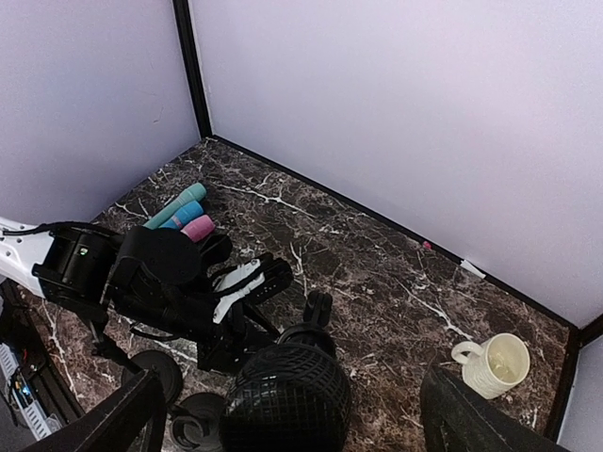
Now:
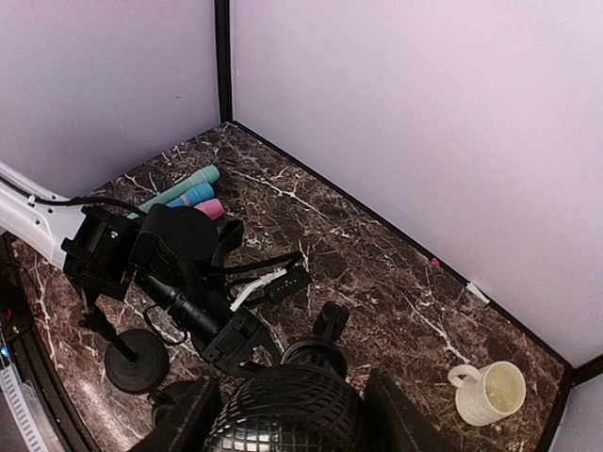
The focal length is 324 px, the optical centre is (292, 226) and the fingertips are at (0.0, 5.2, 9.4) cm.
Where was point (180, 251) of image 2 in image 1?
[164, 277]
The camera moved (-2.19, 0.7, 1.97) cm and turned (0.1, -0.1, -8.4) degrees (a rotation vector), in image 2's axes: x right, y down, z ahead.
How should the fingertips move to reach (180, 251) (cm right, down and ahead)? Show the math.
Match in image 1: (164, 277)
Lens distortion: too large to triangulate
Depth by eye ≈ 25.8 cm
Right of the camera ≈ -9.4 cm
Down from the camera ≈ 2.1 cm
From the fingertips = (right, down, depth) - fingertips = (-9.4, 2.1, 25.8) - (0.0, 5.2, 9.4) = (-9.4, -3.1, 16.4) cm
If I closed now, would that point be between the fingertips? no
